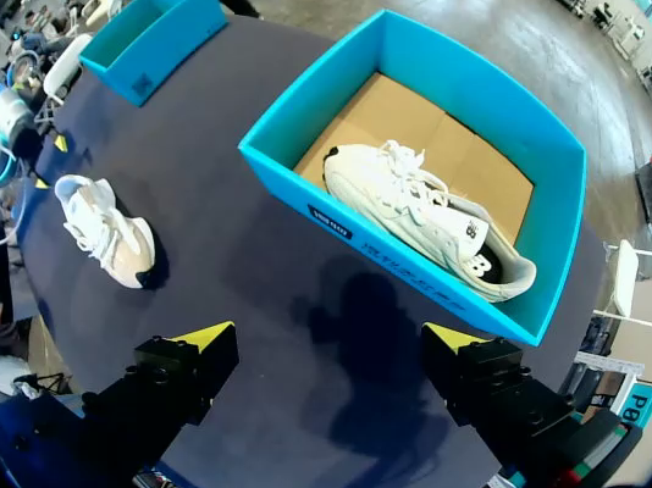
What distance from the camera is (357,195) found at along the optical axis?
286mm

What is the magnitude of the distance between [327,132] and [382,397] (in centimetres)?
40.3

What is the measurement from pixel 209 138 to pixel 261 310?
294 millimetres

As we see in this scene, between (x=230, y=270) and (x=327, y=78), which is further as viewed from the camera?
(x=230, y=270)

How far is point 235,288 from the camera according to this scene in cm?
34.5

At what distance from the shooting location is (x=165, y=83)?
40.5 cm

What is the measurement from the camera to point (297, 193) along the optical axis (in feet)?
0.821

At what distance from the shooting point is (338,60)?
25.6 centimetres

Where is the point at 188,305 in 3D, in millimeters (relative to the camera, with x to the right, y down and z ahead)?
(-209, 95, 344)

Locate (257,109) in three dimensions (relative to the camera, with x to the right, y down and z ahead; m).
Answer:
(-0.118, -0.228, 0.382)

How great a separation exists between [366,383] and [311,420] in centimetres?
10.2

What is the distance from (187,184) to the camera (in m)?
0.369

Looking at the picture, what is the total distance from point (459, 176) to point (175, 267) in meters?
0.467

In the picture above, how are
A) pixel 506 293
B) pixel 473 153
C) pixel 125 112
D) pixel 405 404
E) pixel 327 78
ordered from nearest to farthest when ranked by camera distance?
pixel 506 293, pixel 327 78, pixel 405 404, pixel 473 153, pixel 125 112

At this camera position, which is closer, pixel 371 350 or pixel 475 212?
pixel 475 212

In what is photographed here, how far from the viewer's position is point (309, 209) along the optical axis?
28.5 centimetres

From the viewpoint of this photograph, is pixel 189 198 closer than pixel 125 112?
Yes

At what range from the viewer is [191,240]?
35.6cm

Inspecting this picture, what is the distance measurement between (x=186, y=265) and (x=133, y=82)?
40.8cm

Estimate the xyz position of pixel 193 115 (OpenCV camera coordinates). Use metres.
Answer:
(-0.248, -0.236, 0.387)

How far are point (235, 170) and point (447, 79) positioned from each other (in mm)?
362

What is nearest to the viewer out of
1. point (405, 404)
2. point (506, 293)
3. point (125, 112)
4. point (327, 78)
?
point (506, 293)

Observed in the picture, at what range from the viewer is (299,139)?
1.039ft
